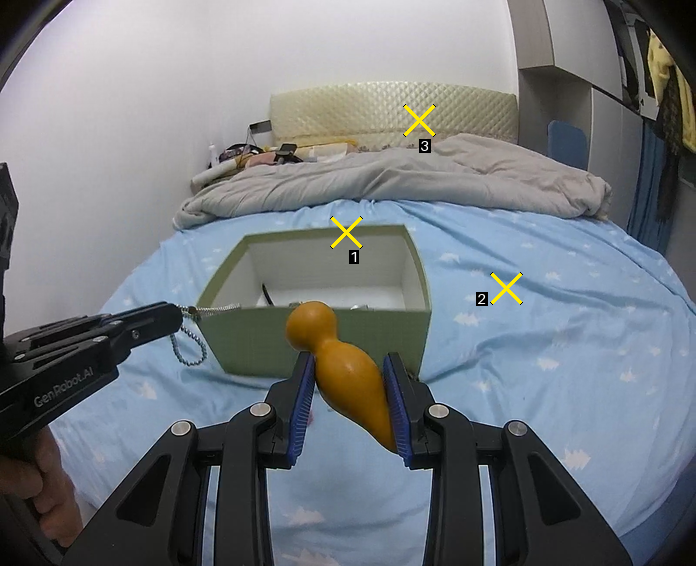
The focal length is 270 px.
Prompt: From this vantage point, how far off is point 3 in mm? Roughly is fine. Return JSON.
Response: {"estimate_mm": 1467}

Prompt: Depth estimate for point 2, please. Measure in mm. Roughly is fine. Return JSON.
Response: {"estimate_mm": 391}

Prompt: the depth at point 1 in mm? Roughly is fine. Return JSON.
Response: {"estimate_mm": 372}

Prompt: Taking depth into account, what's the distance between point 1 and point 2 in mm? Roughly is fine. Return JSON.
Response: {"estimate_mm": 280}

